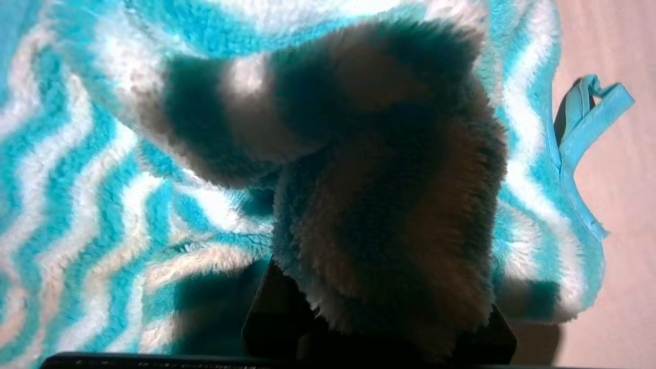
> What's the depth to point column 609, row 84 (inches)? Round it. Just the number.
5
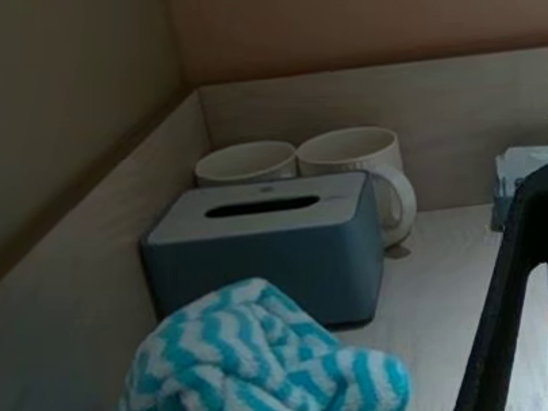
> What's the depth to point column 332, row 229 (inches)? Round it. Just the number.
25
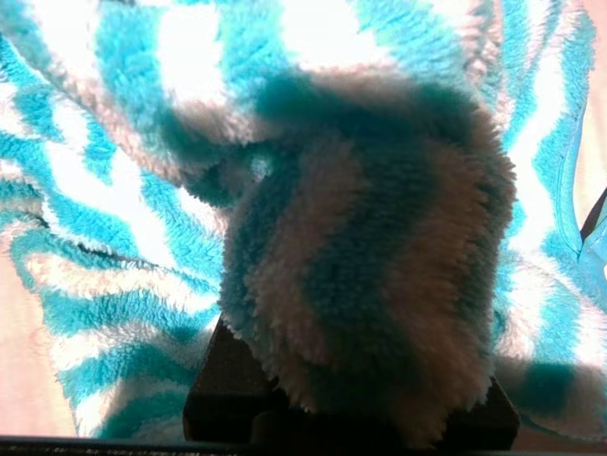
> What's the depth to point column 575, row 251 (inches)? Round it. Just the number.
5
